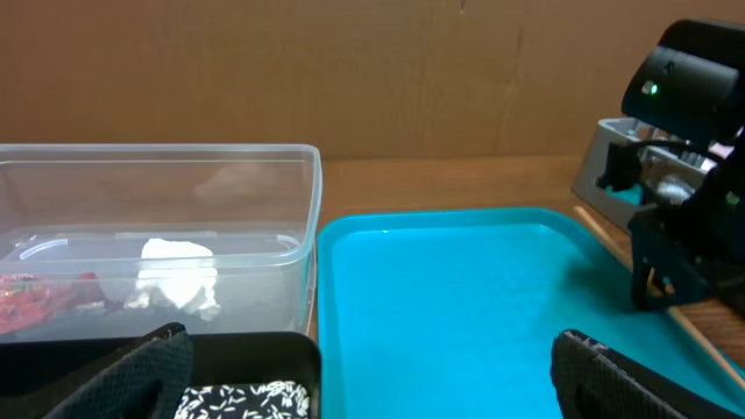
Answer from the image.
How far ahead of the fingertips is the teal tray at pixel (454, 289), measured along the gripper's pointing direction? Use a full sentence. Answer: Moving straight along its axis, the tool tip reaches the level of the teal tray after 216 millimetres.
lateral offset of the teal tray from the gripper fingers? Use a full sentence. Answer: The left/right gap between the gripper fingers and the teal tray measures 76 millimetres to the right.
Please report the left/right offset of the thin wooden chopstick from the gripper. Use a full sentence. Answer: Compared with the fingertips, the thin wooden chopstick sits off to the side by 273 millimetres to the right.
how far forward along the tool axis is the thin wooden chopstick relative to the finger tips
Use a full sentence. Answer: Moving straight along its axis, the tool tip reaches the level of the thin wooden chopstick after 322 millimetres.
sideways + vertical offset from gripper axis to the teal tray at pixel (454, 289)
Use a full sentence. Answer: The alignment correction needed for the teal tray at pixel (454, 289) in the gripper's own frame is 76 millimetres to the right and 150 millimetres down.
